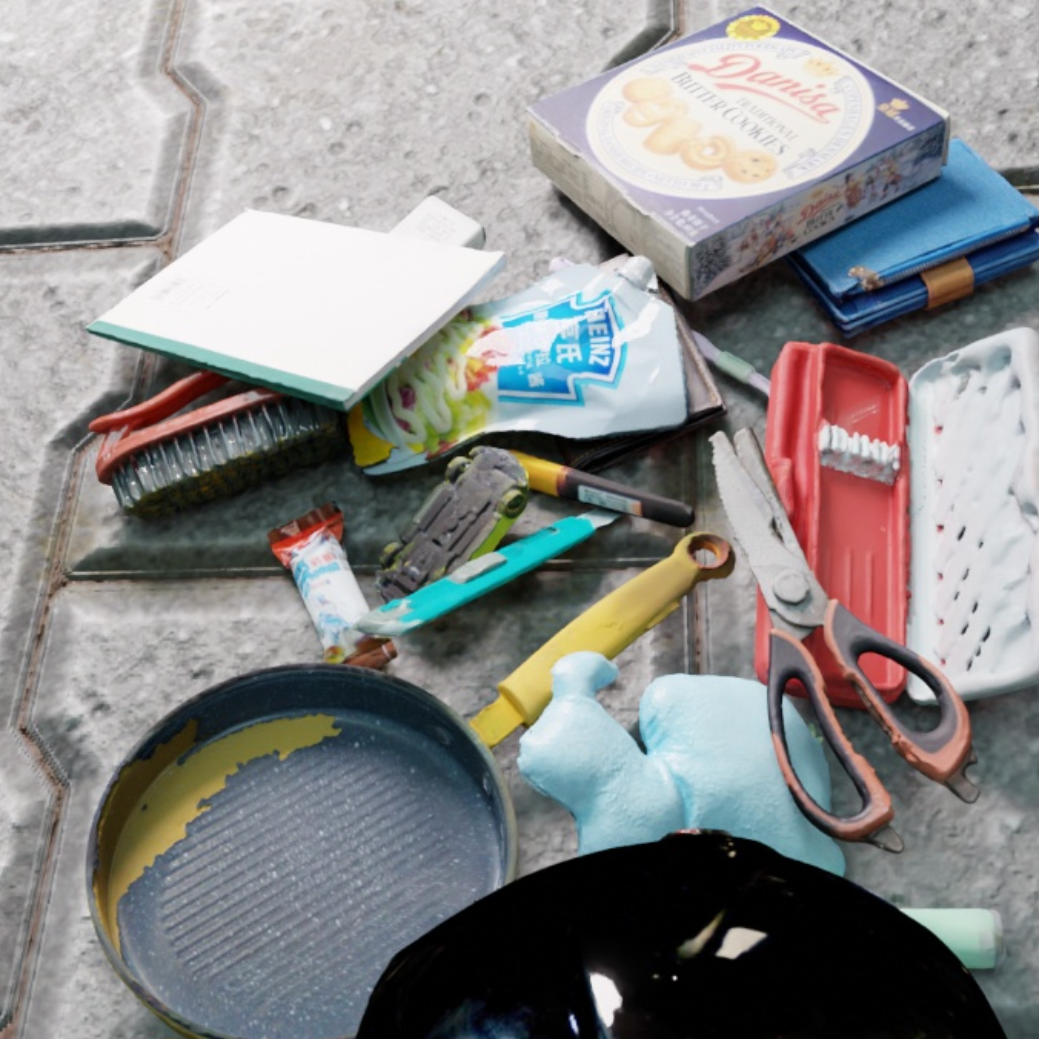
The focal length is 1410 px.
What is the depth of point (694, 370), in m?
0.80
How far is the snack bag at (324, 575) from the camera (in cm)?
76.3
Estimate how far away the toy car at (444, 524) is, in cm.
76.0
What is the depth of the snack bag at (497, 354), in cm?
79.4
